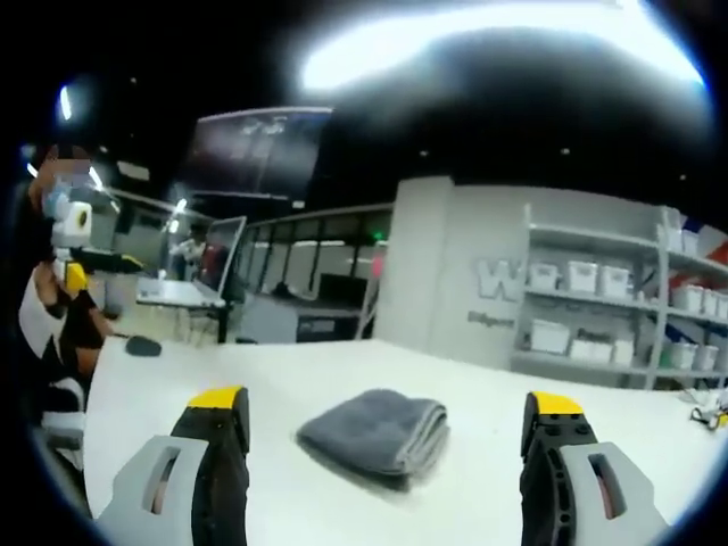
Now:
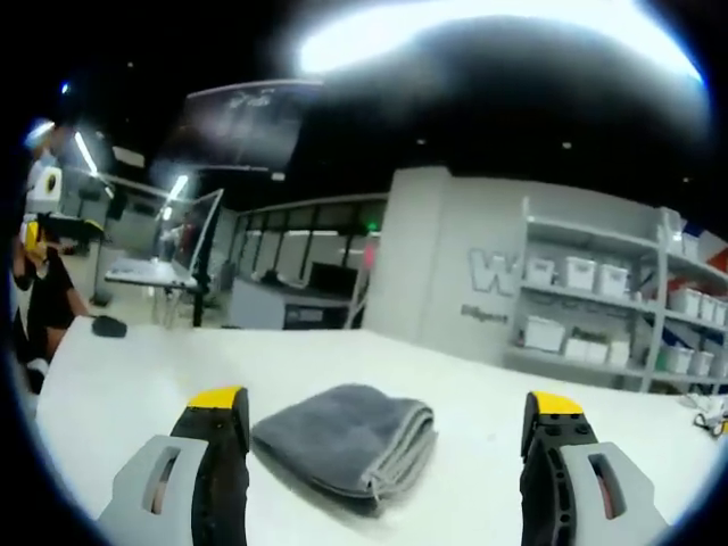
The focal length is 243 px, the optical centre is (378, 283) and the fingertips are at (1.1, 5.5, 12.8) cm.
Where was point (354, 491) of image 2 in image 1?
[389, 470]
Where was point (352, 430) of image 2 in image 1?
[381, 425]
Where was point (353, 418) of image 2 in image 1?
[381, 415]
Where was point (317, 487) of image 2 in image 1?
[356, 471]
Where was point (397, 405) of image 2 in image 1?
[416, 404]
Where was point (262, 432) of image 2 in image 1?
[308, 430]
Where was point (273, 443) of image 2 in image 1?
[318, 437]
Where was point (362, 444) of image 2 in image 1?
[390, 435]
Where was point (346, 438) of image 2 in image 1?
[377, 431]
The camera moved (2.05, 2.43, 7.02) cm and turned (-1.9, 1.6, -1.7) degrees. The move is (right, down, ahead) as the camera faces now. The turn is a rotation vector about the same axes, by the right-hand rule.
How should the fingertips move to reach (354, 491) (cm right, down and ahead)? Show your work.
Match in image 1: (389, 470)
Lens distortion: too large to triangulate
Estimated depth ≈ 14.9 cm
Right of the camera ≈ -2.1 cm
Down from the camera ≈ 17.7 cm
Offset = (right, down, depth) - fingertips = (-2.1, 17.7, 14.9) - (1.1, 5.5, 12.8) = (-3.2, 12.2, 2.1) cm
Between the fingers? no
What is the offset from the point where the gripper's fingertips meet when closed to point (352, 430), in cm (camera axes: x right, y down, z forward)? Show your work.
Match in image 1: (381, 425)
Lens distortion: too large to triangulate
Estimated depth ≈ 23.5 cm
Right of the camera ≈ -3.0 cm
Down from the camera ≈ 16.4 cm
Offset = (right, down, depth) - fingertips = (-3.0, 16.4, 23.5) - (1.1, 5.5, 12.8) = (-4.1, 10.9, 10.7) cm
Between the fingers? no
